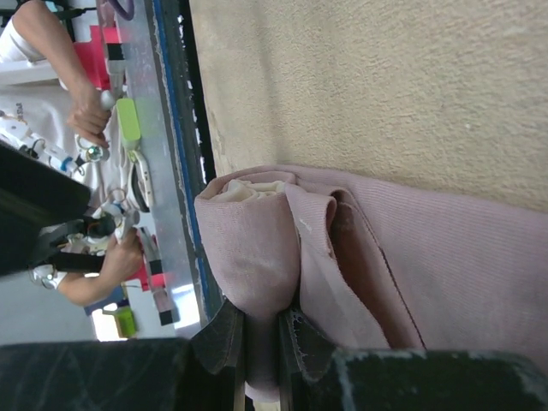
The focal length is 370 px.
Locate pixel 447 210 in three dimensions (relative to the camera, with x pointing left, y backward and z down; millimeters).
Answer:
(-31, -67, 1)

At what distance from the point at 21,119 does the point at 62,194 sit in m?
0.97

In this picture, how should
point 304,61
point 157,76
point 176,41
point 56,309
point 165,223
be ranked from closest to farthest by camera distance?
point 304,61
point 176,41
point 157,76
point 165,223
point 56,309

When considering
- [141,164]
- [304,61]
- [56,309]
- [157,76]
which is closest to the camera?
[304,61]

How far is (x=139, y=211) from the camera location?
1078 mm

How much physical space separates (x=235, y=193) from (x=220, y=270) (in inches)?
1.02

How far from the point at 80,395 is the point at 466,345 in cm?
6.6

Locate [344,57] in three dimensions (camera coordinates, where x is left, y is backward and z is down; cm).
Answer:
(-1.7, -9.2, -3.6)

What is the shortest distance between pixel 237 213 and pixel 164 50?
229 mm

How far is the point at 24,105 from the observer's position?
913 millimetres

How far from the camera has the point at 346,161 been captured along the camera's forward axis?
0.10m

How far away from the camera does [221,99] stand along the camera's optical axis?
19.5 cm

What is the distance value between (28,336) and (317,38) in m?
2.94

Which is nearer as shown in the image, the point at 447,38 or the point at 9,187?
the point at 447,38

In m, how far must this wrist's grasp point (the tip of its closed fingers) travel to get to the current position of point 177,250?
0.33

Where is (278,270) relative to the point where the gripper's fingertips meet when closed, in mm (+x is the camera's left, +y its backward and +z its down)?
(-5, 30, -18)

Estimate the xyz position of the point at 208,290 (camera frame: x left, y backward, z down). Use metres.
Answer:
(0.057, -0.320, 0.074)

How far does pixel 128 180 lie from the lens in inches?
40.18

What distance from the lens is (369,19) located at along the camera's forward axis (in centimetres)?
8.1

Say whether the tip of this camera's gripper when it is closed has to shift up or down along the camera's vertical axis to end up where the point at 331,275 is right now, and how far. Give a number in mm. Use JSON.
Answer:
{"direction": "up", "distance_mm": 20}

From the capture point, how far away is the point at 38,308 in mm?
2424

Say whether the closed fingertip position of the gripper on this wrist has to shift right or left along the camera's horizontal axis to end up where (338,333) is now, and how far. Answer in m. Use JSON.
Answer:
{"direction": "right", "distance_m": 0.021}

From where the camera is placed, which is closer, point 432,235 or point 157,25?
point 432,235

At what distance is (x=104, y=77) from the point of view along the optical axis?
2.743 feet

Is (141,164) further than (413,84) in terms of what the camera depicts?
Yes

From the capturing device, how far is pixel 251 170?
141mm

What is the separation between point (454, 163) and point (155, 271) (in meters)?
0.79
